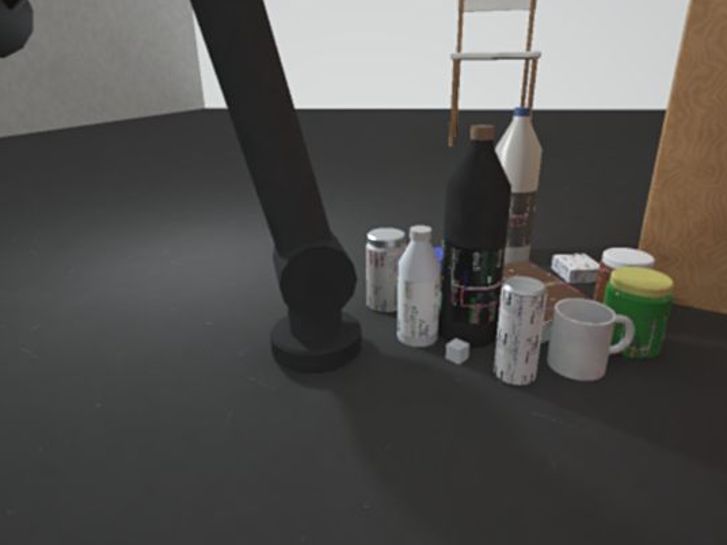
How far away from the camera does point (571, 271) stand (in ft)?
2.925

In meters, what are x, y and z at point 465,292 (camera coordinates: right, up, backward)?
(0.144, -0.027, -0.668)

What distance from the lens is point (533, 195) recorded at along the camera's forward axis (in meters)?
0.940

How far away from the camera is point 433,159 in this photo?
2.160 m

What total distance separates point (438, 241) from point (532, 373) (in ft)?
1.825

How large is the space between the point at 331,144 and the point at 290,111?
7.095ft

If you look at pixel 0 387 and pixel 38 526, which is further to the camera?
pixel 0 387

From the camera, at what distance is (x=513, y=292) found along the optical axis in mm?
571

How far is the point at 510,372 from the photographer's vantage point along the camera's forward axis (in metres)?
0.608

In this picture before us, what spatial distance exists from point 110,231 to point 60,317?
0.495 metres

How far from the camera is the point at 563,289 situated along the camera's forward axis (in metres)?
0.812

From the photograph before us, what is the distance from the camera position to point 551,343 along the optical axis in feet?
2.128

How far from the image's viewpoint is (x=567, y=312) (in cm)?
66.5

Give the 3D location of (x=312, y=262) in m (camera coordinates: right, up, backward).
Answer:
(-0.063, 0.014, -0.595)

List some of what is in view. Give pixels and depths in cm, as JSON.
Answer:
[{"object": "mug", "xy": [583, 340], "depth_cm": 60.4}, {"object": "bottle", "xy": [524, 180], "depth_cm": 91.7}, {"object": "box", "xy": [575, 267], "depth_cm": 89.9}]

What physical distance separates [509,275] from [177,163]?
177.2 cm

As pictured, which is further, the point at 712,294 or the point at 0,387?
the point at 712,294

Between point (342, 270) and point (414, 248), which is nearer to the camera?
point (342, 270)
